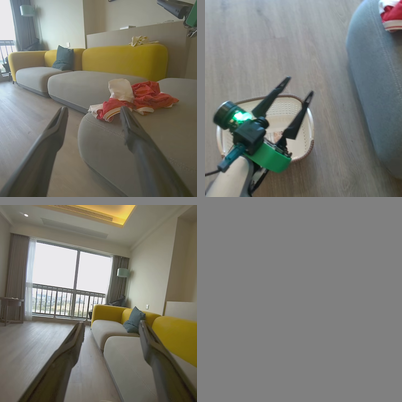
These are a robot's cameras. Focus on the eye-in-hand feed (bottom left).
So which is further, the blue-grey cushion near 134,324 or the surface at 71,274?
surface at 71,274
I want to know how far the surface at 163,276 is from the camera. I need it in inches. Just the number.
68.3
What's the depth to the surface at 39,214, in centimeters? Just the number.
254.7
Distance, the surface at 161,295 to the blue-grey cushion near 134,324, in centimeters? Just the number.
53.2
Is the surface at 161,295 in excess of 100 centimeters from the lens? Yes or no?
yes
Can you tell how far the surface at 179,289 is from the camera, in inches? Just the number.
65.1
